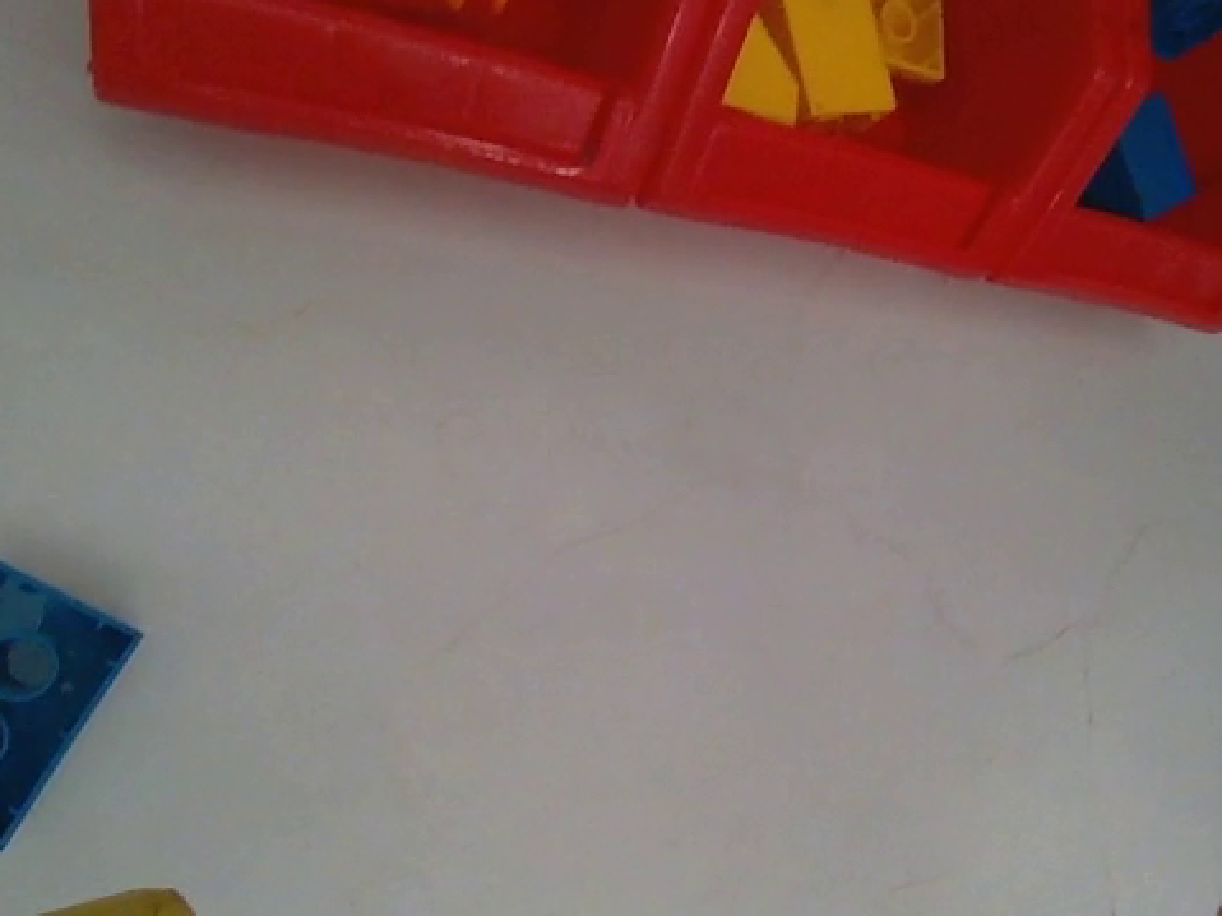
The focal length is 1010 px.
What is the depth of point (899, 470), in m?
0.33
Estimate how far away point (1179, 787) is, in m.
0.38
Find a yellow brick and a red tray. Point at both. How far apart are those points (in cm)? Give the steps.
Yellow brick: at (764, 85), depth ≈ 26.5 cm
Red tray: at (552, 90), depth ≈ 22.7 cm
Gap in the image plane ≈ 5.5 cm
Depth gap = 26.5 - 22.7 = 3.8 cm
Straight-line distance = sqrt(gap in the image plane^2 + depth gap^2) = sqrt(5.5^2 + 3.8^2) = 6.7 cm
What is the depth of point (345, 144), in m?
0.22
